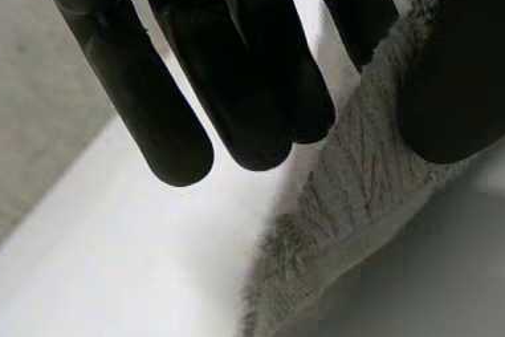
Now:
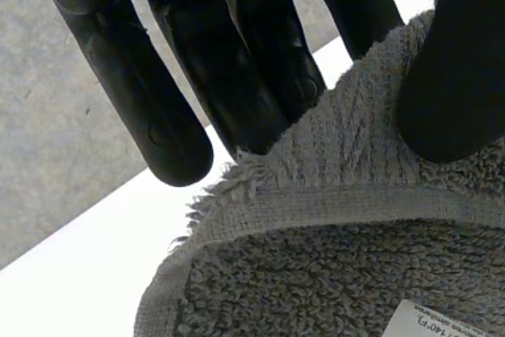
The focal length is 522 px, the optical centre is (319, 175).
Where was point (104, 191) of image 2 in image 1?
[73, 151]
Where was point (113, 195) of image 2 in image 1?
[87, 151]
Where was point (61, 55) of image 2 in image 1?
out of view
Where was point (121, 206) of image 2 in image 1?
[102, 153]
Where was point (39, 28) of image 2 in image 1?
out of view
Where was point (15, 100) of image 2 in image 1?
out of view
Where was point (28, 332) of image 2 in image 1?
[21, 329]
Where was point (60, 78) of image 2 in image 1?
out of view
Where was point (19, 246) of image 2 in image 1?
out of view
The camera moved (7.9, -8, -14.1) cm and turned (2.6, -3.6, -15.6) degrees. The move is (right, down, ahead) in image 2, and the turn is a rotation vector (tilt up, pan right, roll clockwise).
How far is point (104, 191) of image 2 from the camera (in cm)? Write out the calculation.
Match in image 1: (73, 151)
Lens distortion: small
Corrected for the turn = (73, 151) rotated by (-2.6, 3.6, 15.6) degrees = (124, 116)
Shift in y = 116 − 191 = -75 px
Pixels from centre = 116 − 175 = -59 px
Depth = (focal length × move down − pixels from centre × move ahead) ÷ shift = (522 × (-8) − (-59) × (-14.1)) ÷ (-75) = (-4176 − 831.9) ÷ (-75) = -5007.9 ÷ (-75) = 66.8 cm
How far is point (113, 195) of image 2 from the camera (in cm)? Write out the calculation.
Match in image 1: (87, 151)
Lens distortion: small
Corrected for the turn = (87, 151) rotated by (-2.6, 3.6, 15.6) degrees = (137, 119)
Shift in y = 119 − 195 = -76 px
Pixels from centre = 119 − 175 = -56 px
Depth = (focal length × move down − pixels from centre × move ahead) ÷ shift = (522 × (-8) − (-56) × (-14.1)) ÷ (-76) = (-4176 − 789.6) ÷ (-76) = -4965.6 ÷ (-76) = 65.3 cm
